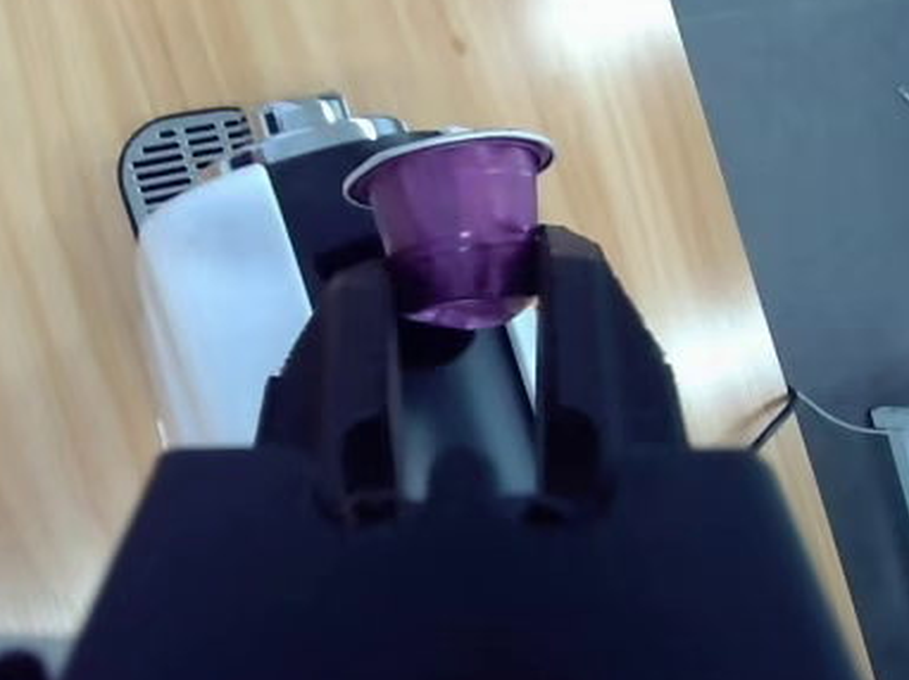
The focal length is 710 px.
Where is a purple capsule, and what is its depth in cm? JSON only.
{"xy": [448, 217], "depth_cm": 11.2}
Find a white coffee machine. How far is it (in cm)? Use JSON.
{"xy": [224, 300], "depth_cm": 17.3}
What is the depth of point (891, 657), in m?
1.66
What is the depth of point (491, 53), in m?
0.45
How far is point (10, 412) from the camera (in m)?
0.32
